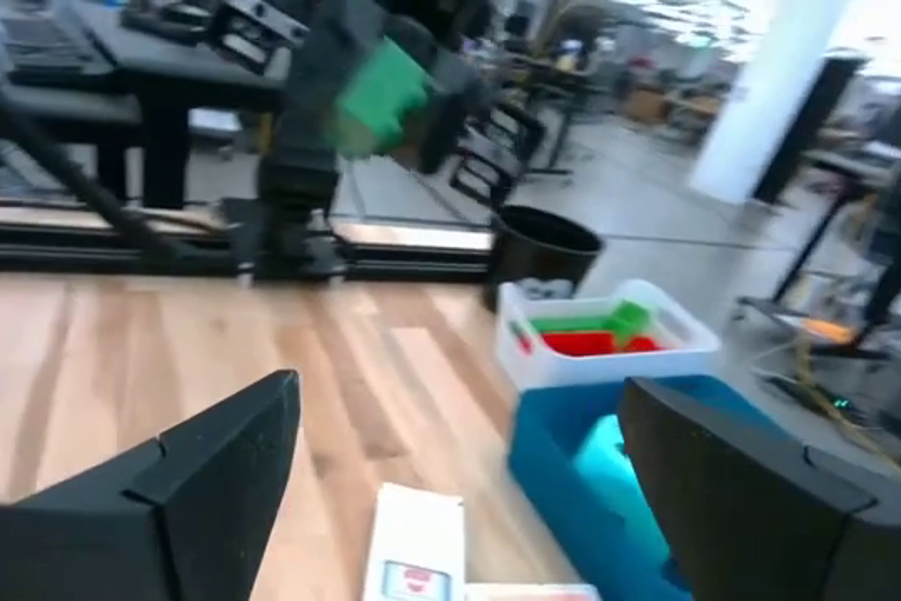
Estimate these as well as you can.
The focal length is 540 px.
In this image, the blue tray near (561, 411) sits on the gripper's right.
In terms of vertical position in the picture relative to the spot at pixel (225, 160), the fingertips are further down.
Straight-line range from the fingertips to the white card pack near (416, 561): 0.271 meters.
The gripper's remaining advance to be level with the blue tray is 0.315 meters.
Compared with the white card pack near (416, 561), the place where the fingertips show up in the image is higher.
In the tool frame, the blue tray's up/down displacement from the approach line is 0.200 meters down.
